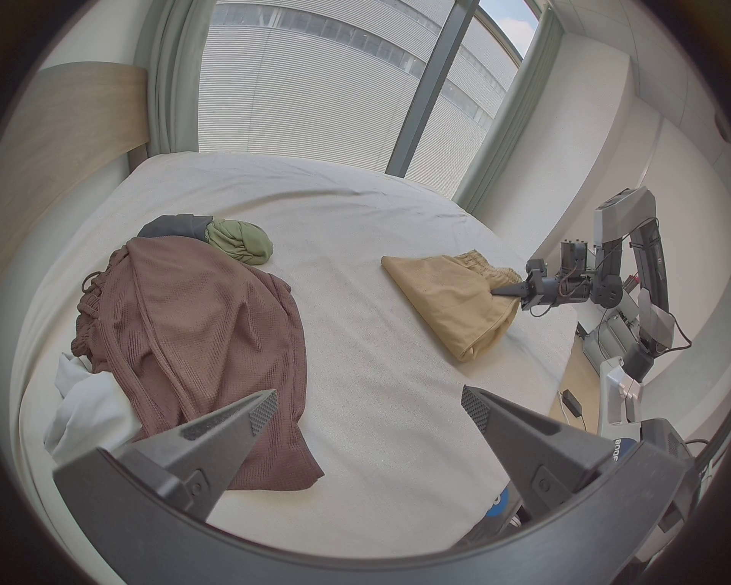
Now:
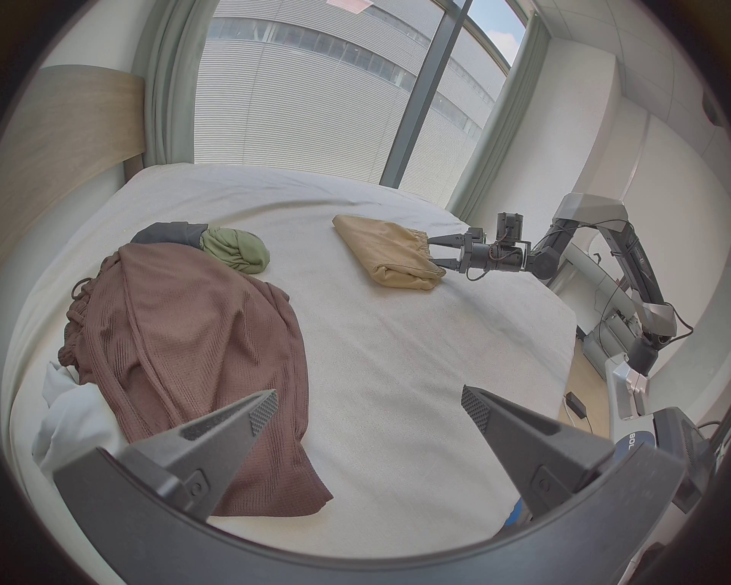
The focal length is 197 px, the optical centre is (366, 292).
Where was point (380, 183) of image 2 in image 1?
[386, 171]
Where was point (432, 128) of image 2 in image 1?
[441, 116]
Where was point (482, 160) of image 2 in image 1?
[492, 150]
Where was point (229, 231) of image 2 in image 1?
[233, 223]
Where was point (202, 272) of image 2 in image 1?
[208, 265]
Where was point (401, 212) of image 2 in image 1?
[406, 202]
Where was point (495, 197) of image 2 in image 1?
[504, 189]
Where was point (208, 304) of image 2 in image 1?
[215, 296]
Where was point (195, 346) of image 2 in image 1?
[203, 335]
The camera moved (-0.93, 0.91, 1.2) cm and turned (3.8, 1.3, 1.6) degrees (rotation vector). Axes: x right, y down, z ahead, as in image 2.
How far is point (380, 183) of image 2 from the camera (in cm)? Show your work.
In image 1: (386, 171)
Lens distortion: too large to triangulate
Depth ≈ 145.9 cm
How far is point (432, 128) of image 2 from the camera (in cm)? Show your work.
In image 1: (441, 116)
Lens distortion: too large to triangulate
Depth ≈ 121.0 cm
